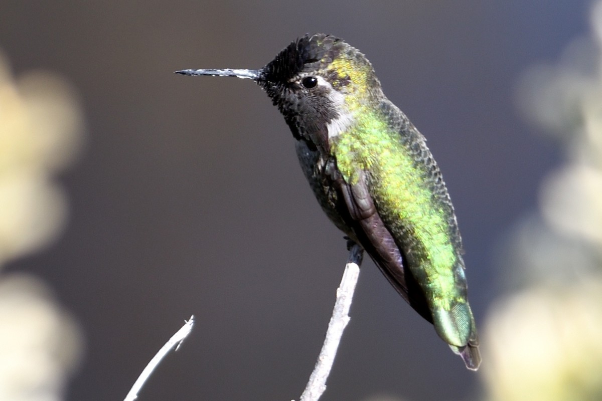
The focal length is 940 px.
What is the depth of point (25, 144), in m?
0.26
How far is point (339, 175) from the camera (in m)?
0.19
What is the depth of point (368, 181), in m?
0.19
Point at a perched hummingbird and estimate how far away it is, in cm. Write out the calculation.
Position in the image: (373, 176)
Edge pixels: (291, 44), (479, 364)
Size in pixels = √((479 − 291)² + (364 − 44)²) = 371 px
Physical size ≈ 7.7 cm
Distance from the camera = focal length × physical size ÷ size in pixels = 940 × 7.7 ÷ 371 = 19.5 cm
